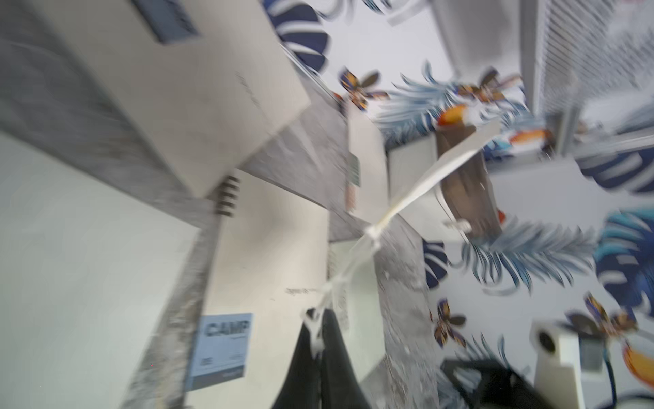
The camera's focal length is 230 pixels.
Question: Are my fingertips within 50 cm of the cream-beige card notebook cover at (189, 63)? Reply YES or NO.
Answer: YES.

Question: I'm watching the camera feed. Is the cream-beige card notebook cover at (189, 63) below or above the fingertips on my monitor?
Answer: Above.

